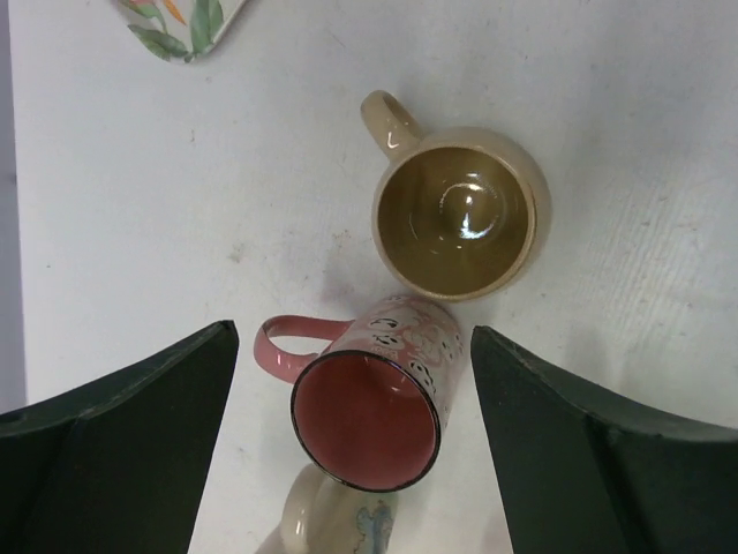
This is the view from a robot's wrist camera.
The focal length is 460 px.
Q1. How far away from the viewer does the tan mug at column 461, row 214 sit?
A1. ~30.8 centimeters

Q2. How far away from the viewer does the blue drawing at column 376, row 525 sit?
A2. ~33.3 centimeters

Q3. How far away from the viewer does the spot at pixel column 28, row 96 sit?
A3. ~41.2 centimeters

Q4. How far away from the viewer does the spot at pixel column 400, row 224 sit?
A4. ~26.6 centimeters

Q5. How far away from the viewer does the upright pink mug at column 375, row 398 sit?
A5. ~33.7 centimeters

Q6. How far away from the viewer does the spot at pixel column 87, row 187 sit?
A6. ~41.5 centimeters

